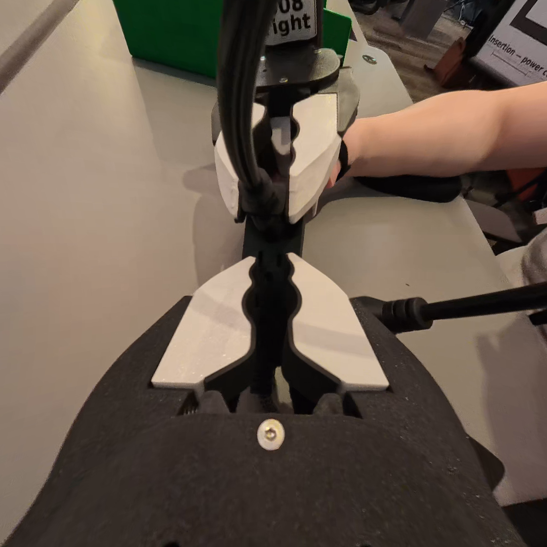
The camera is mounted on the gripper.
Of pixel (230, 389) and pixel (425, 95), the one farther from the camera is pixel (425, 95).
Pixel (354, 237) appears at a camera distance of 0.26 m.
Looking through the camera, pixel (387, 85) is about 0.46 m away.
The straight-line distance between pixel (387, 85) and pixel (230, 389) is 0.62 m.
The distance between the camera and pixel (412, 285) comes out to 0.25 m.
